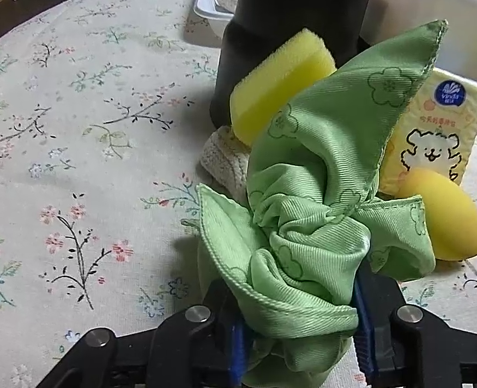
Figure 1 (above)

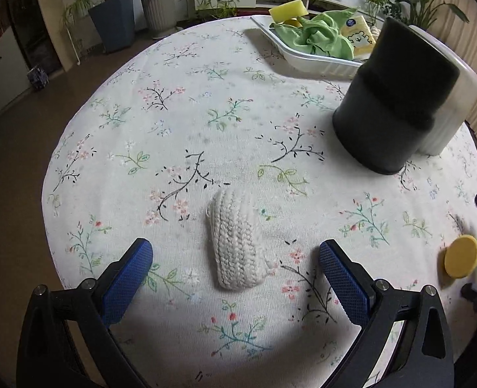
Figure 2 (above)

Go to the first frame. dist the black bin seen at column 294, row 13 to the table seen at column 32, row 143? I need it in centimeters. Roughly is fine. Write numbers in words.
Seventeen centimetres.

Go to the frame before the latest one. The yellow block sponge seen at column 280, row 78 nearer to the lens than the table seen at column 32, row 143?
Yep.

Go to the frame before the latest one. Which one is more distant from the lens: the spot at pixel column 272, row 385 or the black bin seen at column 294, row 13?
The black bin seen at column 294, row 13.

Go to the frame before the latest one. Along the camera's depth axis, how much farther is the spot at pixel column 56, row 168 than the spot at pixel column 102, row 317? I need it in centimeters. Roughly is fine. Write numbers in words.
Five centimetres.

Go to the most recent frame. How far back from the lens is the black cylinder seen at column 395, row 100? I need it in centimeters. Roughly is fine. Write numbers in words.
Nine centimetres.

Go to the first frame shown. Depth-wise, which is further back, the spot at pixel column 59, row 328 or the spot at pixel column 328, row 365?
The spot at pixel column 59, row 328.

